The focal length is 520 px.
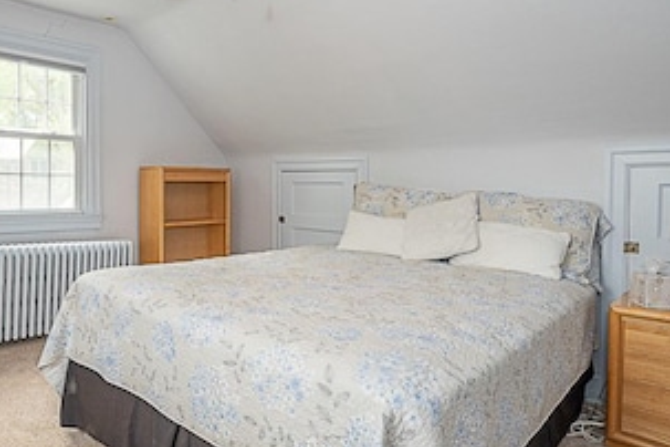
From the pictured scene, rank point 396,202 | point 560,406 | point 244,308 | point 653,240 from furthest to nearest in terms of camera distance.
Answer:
1. point 396,202
2. point 653,240
3. point 560,406
4. point 244,308

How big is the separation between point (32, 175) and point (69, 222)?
435 mm

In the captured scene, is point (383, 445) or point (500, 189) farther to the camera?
point (500, 189)

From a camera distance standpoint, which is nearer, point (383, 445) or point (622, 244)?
point (383, 445)

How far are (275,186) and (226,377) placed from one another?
3.12 m

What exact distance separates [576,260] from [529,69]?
3.27 feet

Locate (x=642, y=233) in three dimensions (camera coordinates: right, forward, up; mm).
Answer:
(1505, 3127, -34)

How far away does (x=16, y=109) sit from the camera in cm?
326

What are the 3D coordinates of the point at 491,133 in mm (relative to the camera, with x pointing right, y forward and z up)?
(892, 3483, 566)

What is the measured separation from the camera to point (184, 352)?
1.66m

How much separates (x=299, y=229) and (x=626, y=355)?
8.13 feet

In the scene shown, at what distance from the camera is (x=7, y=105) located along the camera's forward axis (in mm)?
3216

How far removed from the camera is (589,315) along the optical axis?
276 centimetres

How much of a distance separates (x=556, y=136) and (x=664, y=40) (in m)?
0.81

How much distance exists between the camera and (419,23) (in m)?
2.85

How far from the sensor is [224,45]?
3.47m

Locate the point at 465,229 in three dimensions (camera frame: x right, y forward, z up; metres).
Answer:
(0.67, 3.17, -0.02)

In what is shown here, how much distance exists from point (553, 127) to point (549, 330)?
1564 millimetres

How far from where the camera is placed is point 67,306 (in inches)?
83.8

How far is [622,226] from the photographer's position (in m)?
3.17

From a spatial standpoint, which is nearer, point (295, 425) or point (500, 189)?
point (295, 425)

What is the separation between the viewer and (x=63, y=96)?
3.55 metres

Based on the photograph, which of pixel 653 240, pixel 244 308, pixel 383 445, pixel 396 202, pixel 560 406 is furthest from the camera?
pixel 396 202
